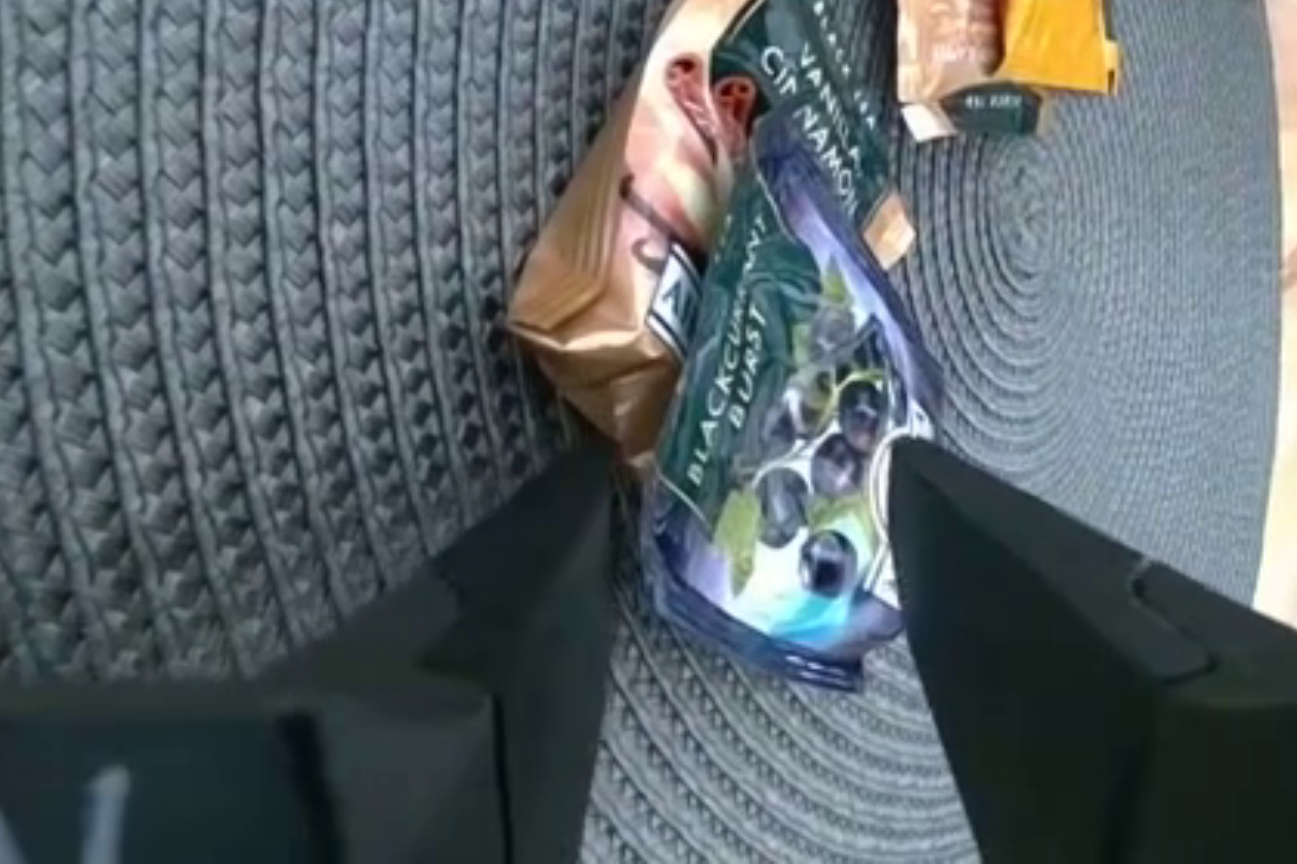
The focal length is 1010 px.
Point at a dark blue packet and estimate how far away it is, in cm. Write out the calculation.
Pixel: (806, 382)
Edges: (754, 664), (838, 189)
Apparent span = sqrt((838 - 754)^2 + (664 - 189)^2) = 482 px
True span: about 6.7 cm
Distance = focal length * true span / apparent span = 1010 * 6.7 / 482 = 14.0 cm
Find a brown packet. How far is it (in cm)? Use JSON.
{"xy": [744, 57], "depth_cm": 13.0}
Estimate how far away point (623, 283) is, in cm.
11.1
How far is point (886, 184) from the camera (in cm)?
16.0
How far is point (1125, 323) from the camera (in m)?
0.241
